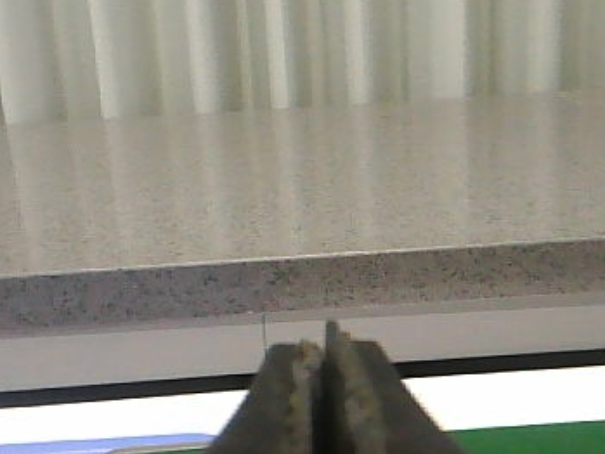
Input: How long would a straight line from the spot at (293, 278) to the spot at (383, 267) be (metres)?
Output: about 0.061 m
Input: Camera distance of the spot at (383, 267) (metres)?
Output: about 0.571 m
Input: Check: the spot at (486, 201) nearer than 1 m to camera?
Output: yes
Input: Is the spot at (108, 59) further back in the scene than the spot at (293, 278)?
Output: yes
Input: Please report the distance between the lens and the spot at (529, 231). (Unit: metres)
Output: about 0.586 m
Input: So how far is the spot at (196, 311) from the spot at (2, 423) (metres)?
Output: about 0.148 m
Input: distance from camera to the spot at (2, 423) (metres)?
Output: about 0.581 m
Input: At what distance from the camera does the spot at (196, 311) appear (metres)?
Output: about 0.583 m
